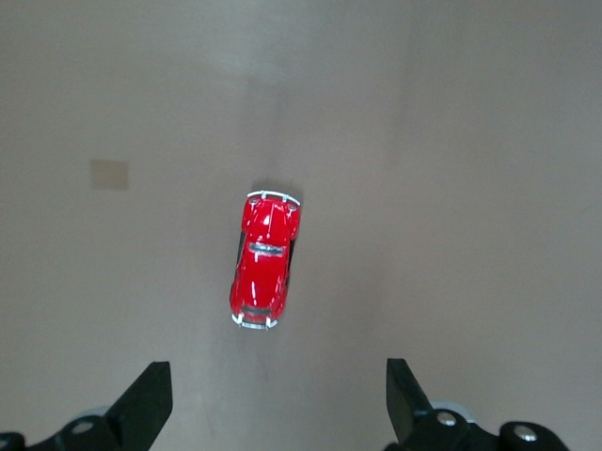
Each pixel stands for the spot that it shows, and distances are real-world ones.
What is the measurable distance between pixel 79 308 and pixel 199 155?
6.56 inches

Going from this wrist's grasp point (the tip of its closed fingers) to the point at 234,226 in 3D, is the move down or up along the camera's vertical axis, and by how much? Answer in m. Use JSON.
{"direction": "up", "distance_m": 0.065}

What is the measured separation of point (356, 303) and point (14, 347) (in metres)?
0.296

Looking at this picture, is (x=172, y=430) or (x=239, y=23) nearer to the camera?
(x=239, y=23)

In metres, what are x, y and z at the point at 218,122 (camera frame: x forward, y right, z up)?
(0.291, -0.068, 0.086)

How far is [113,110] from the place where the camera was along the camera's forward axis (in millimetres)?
282

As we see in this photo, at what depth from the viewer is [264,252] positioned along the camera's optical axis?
0.286 m

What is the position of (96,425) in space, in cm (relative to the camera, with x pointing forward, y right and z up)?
(10.5, -6.0, -5.7)

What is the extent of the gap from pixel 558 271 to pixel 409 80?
228 mm

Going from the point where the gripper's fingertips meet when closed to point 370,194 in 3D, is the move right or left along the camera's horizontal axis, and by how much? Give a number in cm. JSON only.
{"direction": "right", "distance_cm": 6.7}

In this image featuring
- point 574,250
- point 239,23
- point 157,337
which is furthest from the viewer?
point 574,250

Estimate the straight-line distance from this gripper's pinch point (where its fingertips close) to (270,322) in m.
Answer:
0.151

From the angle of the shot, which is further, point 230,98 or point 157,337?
point 157,337

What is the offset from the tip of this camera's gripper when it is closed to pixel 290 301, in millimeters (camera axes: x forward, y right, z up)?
(160, -2, -1)

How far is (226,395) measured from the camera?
1.098ft

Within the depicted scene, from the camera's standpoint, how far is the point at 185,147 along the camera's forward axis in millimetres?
292

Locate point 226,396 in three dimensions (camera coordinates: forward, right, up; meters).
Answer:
(0.335, -0.072, -0.154)

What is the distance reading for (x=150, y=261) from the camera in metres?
0.306

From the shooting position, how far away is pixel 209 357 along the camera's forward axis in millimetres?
327

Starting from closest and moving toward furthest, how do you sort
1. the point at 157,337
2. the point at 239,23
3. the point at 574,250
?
1. the point at 239,23
2. the point at 157,337
3. the point at 574,250

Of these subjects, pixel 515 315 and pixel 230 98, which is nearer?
pixel 230 98

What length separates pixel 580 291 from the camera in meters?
0.348

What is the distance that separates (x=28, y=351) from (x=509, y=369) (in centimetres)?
44.3

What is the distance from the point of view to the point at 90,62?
27.4cm

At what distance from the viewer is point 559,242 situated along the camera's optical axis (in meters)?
0.337

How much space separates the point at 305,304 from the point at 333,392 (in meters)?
0.093

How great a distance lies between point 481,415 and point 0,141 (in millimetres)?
492
